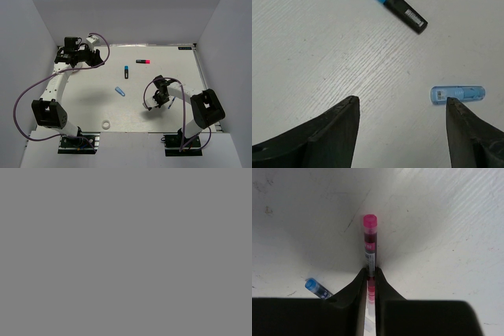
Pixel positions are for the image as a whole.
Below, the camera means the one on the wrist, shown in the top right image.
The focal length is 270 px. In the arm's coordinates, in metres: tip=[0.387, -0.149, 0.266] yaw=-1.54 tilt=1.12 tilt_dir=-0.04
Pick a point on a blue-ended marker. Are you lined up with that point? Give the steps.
Blue-ended marker: at (398, 8)
Where the gripper would land if lowered straight down: (384, 122)
Offset right in the image: about 0.015 m
Offset up in the image: about 0.174 m
Image right, in the arm's axes = (cos(yaw), sin(yaw)) = (cos(-1.54), sin(-1.54)) = (0.031, -1.000)
Image up, in the arm's axes = (-sin(yaw), cos(yaw)) = (1.000, 0.031)
Move = offset right * image right + offset up * image up = 0.015 * (0.031, -1.000) + 0.174 * (1.000, 0.031) = (0.174, -0.010) m
Target = tip + move = (0.387, -0.149) + (0.174, -0.010) = (0.561, -0.159) m
Distance to move = sqrt(0.174^2 + (-0.010)^2) = 0.174 m
Lined up (within 0.02 m)? 0.174 >= 0.02, so no
